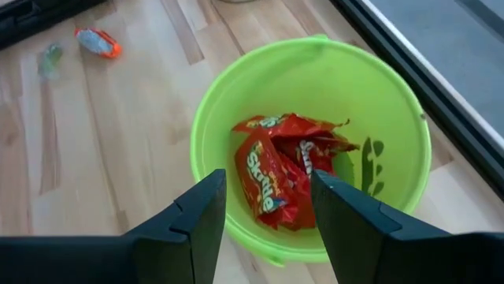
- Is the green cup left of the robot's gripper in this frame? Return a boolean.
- True
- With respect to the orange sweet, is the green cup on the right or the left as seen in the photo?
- Right.
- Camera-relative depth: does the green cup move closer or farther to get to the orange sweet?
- Farther.
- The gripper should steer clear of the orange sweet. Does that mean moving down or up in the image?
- Down.
